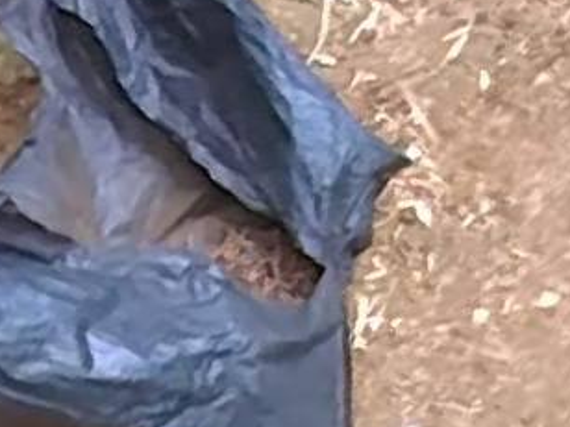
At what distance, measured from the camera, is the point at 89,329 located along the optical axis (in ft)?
1.659

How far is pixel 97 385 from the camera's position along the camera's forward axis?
50.4 cm

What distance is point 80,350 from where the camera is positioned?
503 mm

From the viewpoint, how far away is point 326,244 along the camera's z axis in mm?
591

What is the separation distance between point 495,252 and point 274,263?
10.9 cm

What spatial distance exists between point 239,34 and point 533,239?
17.7 cm

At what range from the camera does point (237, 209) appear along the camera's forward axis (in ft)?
2.071

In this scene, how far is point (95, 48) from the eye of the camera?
2.153 ft

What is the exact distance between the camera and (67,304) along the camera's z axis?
0.507 metres

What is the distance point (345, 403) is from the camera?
0.578 m

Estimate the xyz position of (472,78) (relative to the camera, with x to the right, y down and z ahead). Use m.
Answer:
(0.103, -0.074, 0.675)

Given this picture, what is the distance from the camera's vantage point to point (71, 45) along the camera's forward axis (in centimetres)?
66.1

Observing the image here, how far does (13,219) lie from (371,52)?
25.3 centimetres

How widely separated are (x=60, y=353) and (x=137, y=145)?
0.611 feet

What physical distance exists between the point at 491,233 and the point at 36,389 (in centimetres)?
24.1

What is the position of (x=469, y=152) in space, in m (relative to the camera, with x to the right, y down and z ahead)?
(0.097, -0.032, 0.654)

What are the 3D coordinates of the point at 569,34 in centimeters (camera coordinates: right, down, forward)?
(15.8, -10.0, 67.8)

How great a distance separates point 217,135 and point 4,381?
18.0 centimetres
